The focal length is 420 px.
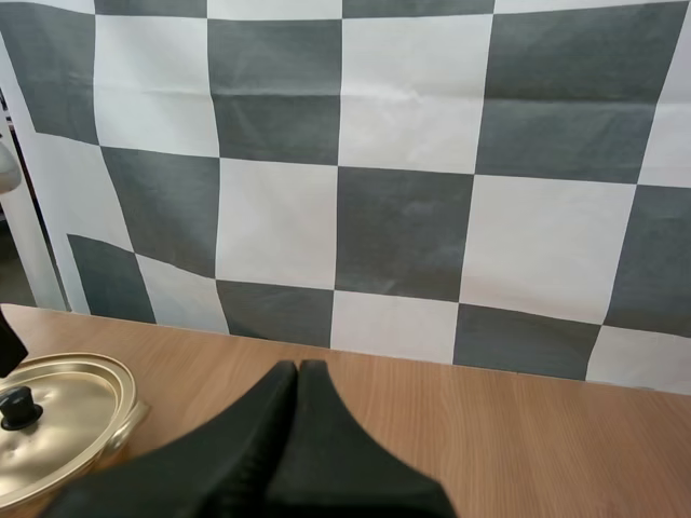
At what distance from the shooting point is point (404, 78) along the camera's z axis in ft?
1.47

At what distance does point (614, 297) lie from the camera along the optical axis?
1.481ft

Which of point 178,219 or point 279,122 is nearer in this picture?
point 279,122

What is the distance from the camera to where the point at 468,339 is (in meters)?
0.52

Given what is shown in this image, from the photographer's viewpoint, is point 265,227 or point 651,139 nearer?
point 651,139

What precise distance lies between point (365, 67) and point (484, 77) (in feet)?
0.41

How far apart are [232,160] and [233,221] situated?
7.7cm

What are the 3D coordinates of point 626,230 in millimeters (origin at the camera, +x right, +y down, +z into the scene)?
(287, -34, 427)

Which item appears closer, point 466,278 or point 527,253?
point 527,253

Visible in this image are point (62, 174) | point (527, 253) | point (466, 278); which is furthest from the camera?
point (62, 174)

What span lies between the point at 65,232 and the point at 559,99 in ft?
2.36

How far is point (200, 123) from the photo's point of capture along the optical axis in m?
0.51

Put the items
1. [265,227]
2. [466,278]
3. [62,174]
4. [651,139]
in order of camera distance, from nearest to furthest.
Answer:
[651,139]
[466,278]
[265,227]
[62,174]

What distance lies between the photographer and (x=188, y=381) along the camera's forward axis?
488 millimetres

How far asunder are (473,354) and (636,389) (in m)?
0.19

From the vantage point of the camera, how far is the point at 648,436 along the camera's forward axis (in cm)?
42.7

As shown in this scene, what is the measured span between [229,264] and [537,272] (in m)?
0.38

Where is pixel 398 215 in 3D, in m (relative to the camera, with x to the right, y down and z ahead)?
(0.060, -0.057, 0.495)

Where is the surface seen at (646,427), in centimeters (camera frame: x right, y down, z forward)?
(31.4, 17.4, 43.7)

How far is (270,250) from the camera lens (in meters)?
0.54

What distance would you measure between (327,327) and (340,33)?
13.67 inches

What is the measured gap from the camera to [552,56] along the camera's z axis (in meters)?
0.40

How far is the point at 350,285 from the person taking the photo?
534mm
